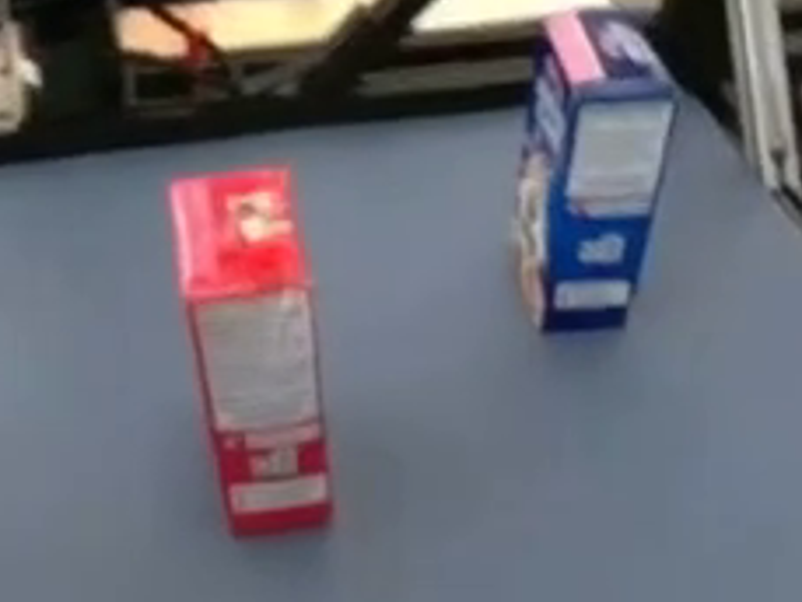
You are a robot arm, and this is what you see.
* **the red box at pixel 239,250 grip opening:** 3.8 centimetres
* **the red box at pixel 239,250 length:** 13.3 centimetres
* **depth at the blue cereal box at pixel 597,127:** 44.7 centimetres
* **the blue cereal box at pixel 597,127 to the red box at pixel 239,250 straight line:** 17.0 centimetres
